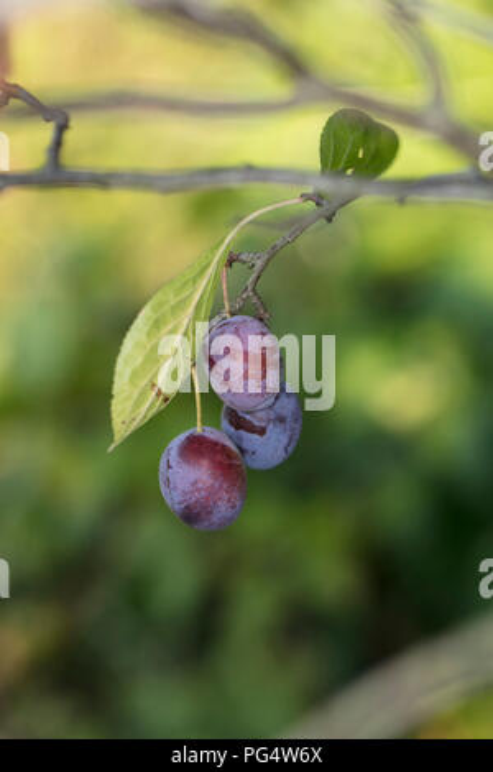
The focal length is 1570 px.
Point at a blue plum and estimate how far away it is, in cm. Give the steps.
Pixel: (204, 478)
Opposite edges: (191, 429), (216, 529)
Size in the image = √((216 − 191)² + (529 − 429)²) = 103 px
Actual size ≈ 3.3 cm
Distance = focal length × actual size ÷ size in the image = 1570 × 3.3 ÷ 103 = 50.3 cm
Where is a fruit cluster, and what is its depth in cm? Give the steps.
Pixel: (244, 426)
Opposite edges: (196, 528), (267, 327)
Size in the image = √((267 − 196)² + (528 − 327)²) = 213 px
Actual size ≈ 6.7 cm
Distance = focal length × actual size ÷ size in the image = 1570 × 6.7 ÷ 213 = 49.4 cm
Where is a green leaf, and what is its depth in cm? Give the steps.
Pixel: (152, 349)
Opposite edges: (110, 449), (216, 248)
Size in the image = √((216 − 110)² + (449 − 248)²) = 227 px
Actual size ≈ 6.8 cm
Distance = focal length × actual size ÷ size in the image = 1570 × 6.8 ÷ 227 = 47.0 cm
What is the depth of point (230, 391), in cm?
47.6
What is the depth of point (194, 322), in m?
0.47
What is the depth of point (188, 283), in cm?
47.4
